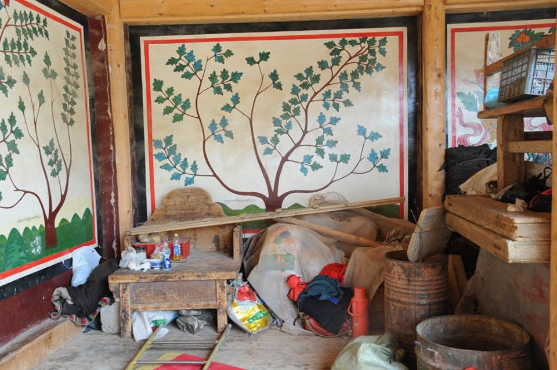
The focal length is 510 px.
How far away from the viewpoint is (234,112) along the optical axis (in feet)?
17.5

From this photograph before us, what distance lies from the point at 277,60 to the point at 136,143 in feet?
5.56

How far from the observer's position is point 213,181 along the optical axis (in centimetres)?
534

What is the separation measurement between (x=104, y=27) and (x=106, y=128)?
991 millimetres

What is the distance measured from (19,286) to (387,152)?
3.53 m

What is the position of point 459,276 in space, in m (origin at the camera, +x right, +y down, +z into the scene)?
(1.52, 0.77, 4.32)

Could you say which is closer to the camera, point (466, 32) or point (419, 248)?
point (419, 248)

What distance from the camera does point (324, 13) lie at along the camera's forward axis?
498cm

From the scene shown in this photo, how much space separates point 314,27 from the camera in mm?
5215

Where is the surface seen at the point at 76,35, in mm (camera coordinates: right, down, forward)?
(-1867, -1386, 4770)

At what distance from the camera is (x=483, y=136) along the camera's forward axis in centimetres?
514

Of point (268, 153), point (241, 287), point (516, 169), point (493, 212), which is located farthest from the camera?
point (268, 153)

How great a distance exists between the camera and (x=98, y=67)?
198 inches

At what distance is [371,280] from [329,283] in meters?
0.35

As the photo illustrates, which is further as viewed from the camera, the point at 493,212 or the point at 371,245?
the point at 371,245

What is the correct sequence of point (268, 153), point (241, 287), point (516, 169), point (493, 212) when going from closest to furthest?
point (493, 212) → point (516, 169) → point (241, 287) → point (268, 153)

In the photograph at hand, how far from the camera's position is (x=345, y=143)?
5289mm

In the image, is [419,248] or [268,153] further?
[268,153]

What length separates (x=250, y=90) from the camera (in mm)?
5293

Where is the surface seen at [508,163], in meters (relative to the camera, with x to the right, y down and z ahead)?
(1.44, -0.13, 3.23)

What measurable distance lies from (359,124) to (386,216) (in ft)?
3.22

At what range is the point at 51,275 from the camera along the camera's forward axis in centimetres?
424

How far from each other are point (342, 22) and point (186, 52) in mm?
1617
